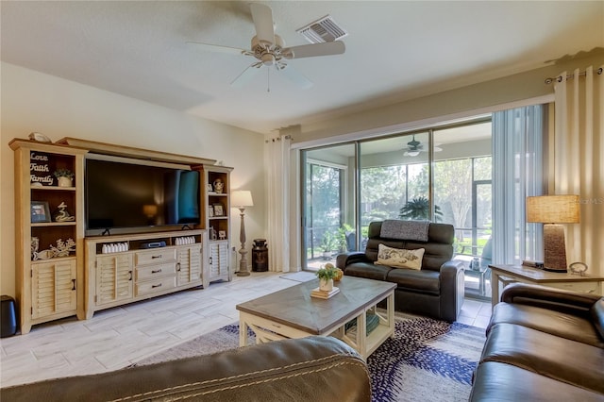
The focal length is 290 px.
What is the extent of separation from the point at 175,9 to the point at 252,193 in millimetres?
3688

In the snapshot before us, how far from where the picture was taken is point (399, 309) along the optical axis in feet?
10.5

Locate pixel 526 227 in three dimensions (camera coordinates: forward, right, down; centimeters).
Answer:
(321, 252, 30)

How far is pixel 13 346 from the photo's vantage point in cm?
250

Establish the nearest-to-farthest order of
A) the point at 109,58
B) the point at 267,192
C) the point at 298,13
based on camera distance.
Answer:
the point at 298,13 < the point at 109,58 < the point at 267,192

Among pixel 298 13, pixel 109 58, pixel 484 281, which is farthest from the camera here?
pixel 484 281

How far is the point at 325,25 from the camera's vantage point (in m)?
2.45

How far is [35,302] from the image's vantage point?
111 inches

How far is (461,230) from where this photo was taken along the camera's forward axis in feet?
12.9

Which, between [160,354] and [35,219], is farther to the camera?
[35,219]

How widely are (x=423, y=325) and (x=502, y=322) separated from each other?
1.22 m

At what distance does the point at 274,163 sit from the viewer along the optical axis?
18.2 ft

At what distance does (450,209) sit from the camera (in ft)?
13.1

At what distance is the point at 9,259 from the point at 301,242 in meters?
3.92

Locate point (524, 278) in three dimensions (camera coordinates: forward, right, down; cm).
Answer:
(249, 193, 68)

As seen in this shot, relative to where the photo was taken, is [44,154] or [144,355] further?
[44,154]

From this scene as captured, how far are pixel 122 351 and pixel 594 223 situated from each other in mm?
4583

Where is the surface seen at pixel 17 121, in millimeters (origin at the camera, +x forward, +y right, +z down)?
(3070, -3053, -856)

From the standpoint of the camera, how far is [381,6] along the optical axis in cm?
221

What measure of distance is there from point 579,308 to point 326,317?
161 cm

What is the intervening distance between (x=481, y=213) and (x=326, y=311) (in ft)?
9.41

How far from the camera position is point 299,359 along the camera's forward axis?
0.56m

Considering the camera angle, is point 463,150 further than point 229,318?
Yes
